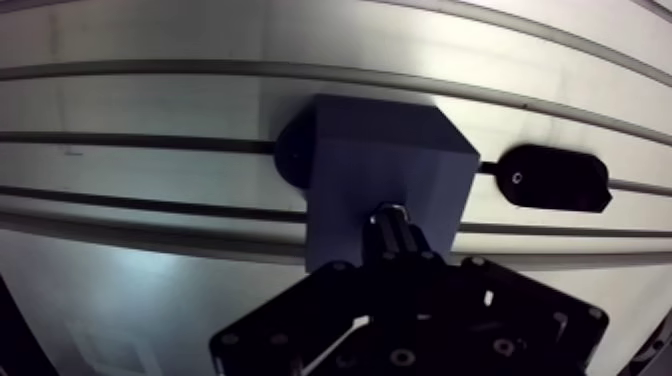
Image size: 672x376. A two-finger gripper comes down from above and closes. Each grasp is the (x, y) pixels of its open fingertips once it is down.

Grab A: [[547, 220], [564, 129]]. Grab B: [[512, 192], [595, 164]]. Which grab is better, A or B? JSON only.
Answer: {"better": "A", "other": "slips"}

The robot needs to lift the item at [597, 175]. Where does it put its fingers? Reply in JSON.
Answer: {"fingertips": [[549, 218], [565, 133]]}

